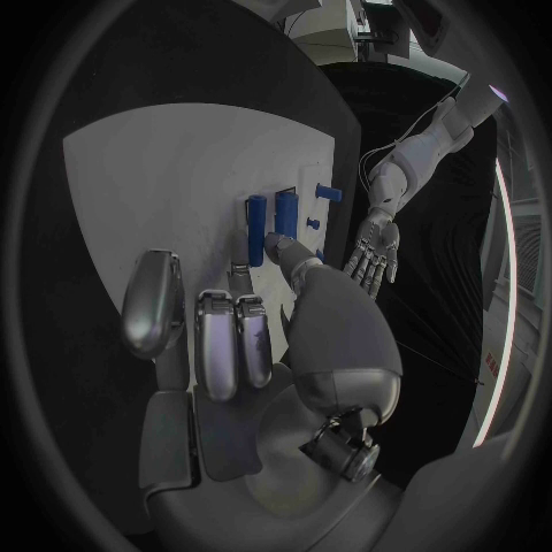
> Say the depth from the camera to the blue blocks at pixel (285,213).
16.7 cm.
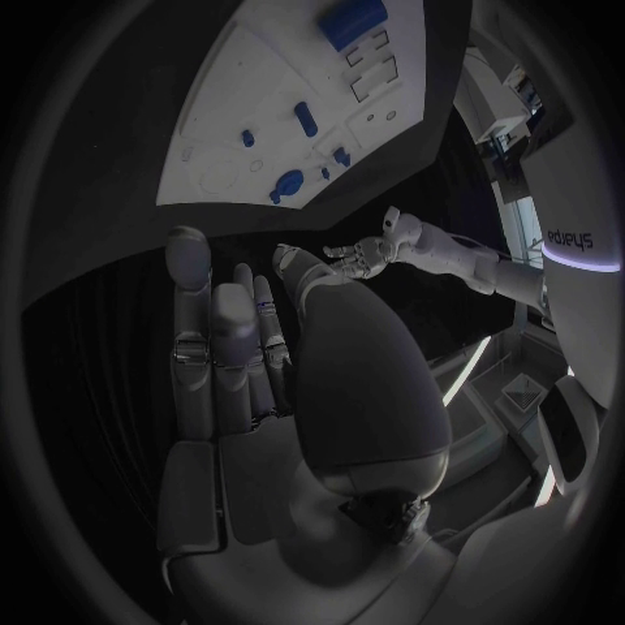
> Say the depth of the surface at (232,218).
34.5 cm.
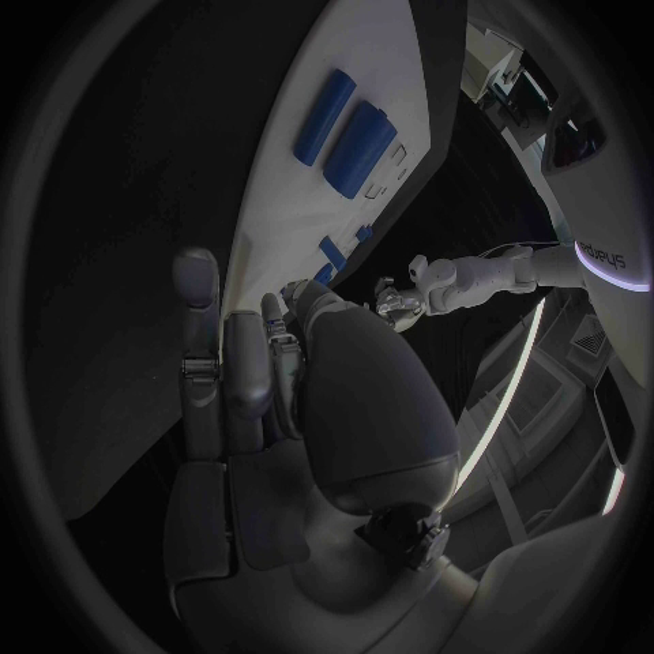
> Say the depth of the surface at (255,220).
11.0 cm.
